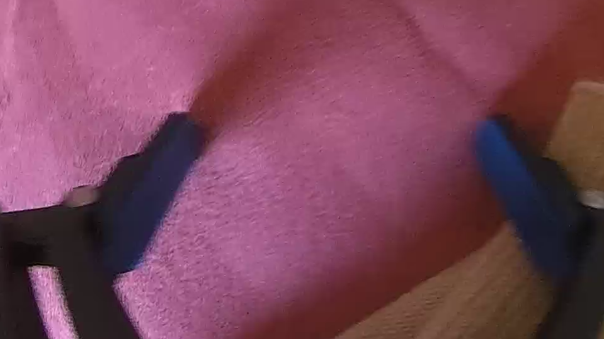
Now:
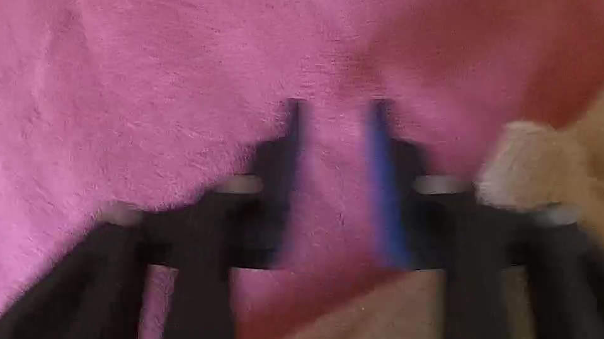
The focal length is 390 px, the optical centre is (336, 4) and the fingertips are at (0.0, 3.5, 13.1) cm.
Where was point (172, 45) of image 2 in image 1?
out of view
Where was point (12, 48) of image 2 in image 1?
out of view
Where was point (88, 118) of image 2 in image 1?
[63, 97]
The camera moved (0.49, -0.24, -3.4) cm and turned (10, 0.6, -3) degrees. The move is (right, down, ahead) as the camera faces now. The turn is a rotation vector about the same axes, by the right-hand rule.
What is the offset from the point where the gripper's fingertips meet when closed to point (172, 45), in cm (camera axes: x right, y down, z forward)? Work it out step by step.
Same point in image 1: out of view, so can't triangulate
Depth by eye: about 15.8 cm
Right of the camera: about -7.1 cm
Down from the camera: about 1.8 cm
Offset = (right, down, depth) - fingertips = (-7.1, 1.8, 15.8) - (0.0, 3.5, 13.1) = (-7.1, -1.7, 2.7) cm
If I closed now, would that point be between the fingertips? no
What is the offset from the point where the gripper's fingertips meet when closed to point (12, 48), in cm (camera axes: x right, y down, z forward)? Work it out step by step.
Same point in image 1: out of view, so can't triangulate
Depth by eye: about 15.4 cm
Right of the camera: about -17.3 cm
Down from the camera: about 2.4 cm
Offset = (right, down, depth) - fingertips = (-17.3, 2.4, 15.4) - (0.0, 3.5, 13.1) = (-17.3, -1.1, 2.3) cm
If I closed now, would that point be between the fingertips? no
